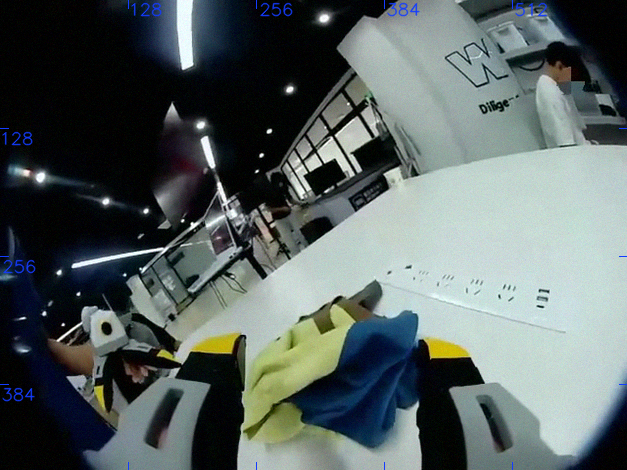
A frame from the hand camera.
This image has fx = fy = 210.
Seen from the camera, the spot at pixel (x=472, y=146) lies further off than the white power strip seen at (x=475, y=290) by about 1.45 m.
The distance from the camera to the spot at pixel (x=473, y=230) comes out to 0.28 m.
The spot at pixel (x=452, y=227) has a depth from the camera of 0.33 m.
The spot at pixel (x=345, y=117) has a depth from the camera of 3.39 m.
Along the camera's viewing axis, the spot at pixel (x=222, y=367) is 0.07 m out.
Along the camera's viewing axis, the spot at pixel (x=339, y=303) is 0.25 m out.
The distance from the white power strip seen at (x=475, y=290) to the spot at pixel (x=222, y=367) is 0.24 m.
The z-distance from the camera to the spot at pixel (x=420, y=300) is 0.23 m.
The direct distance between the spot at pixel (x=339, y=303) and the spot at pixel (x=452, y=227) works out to 0.25 m.
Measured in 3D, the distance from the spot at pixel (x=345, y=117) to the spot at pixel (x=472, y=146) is 2.53 m.
